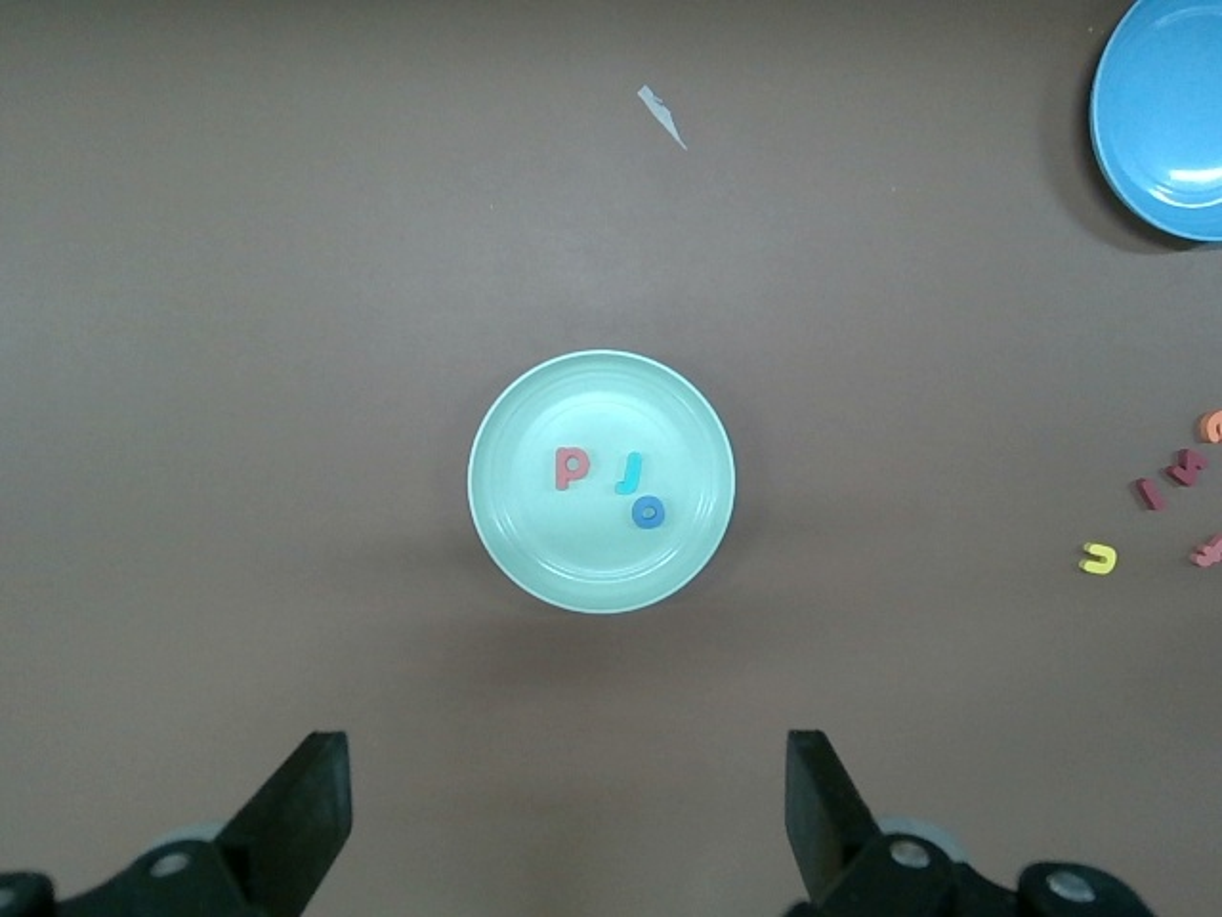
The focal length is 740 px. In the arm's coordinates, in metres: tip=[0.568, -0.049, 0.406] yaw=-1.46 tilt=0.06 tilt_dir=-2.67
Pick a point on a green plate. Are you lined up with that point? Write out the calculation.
Green plate: pixel (600, 472)
Where the gripper would land: (592, 471)
Gap right in the picture ≈ 0.006 m
Gap up in the picture ≈ -0.001 m
Picture right, in the arm's axes = (cos(yaw), sin(yaw)) = (cos(-1.46), sin(-1.46)) = (0.111, -0.994)
Picture up, in the arm's axes = (-sin(yaw), cos(yaw)) = (0.994, 0.111)
Move = gap right · picture right + gap up · picture up = 0.006 · (0.111, -0.994) + (-0.001) · (0.994, 0.111) = (0.000, -0.006) m
Target = tip + move = (0.568, -0.049) + (0.000, -0.006) = (0.568, -0.055) m
Length of the move = √(0.000² + (-0.006)²) = 0.006 m
Lined up (within 0.02 m)? 0.006 < 0.02, so yes
